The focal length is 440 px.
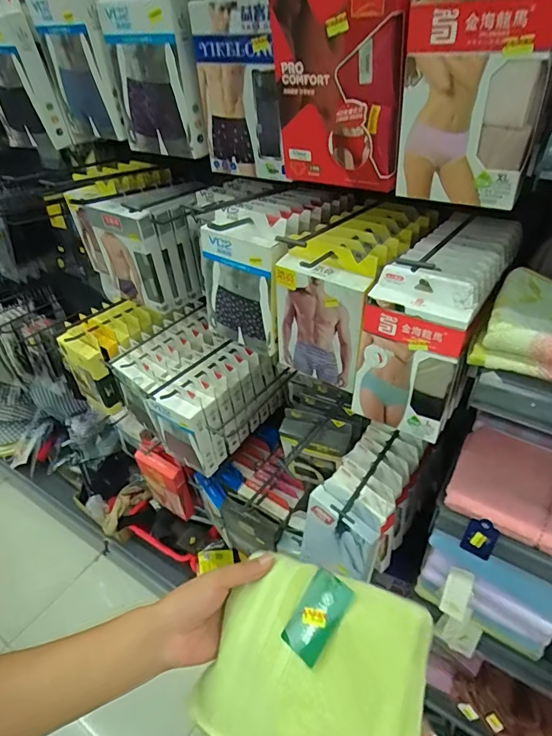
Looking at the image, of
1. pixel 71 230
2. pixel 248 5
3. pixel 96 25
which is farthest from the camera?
pixel 71 230

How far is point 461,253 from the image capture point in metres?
0.538

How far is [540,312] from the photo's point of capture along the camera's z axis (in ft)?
1.584

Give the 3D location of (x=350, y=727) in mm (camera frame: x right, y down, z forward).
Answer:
(58, 278, 351)

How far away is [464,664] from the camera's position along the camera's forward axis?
84.8 cm

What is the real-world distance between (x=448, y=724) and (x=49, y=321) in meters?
1.455

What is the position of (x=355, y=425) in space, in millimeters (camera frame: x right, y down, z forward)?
(153, 110, 864)

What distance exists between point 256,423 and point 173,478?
0.810ft

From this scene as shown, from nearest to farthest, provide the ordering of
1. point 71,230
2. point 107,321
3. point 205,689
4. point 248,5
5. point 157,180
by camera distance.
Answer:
point 205,689
point 248,5
point 157,180
point 107,321
point 71,230

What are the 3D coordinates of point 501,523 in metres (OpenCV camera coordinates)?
(0.298, 0.206, 0.593)

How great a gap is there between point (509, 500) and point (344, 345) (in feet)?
1.028

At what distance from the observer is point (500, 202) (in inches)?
16.01

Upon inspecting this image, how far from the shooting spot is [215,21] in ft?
1.655

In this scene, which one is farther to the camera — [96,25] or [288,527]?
[288,527]

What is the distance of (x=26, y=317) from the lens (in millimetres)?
1312

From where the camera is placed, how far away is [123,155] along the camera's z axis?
94.0 cm

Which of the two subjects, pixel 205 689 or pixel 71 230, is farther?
pixel 71 230

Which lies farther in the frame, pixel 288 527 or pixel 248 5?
pixel 288 527

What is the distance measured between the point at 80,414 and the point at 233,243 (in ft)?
4.050

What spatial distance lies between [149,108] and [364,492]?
0.658m

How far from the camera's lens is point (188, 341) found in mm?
1030

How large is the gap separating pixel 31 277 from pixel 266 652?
1305mm

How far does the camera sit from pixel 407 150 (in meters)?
0.424
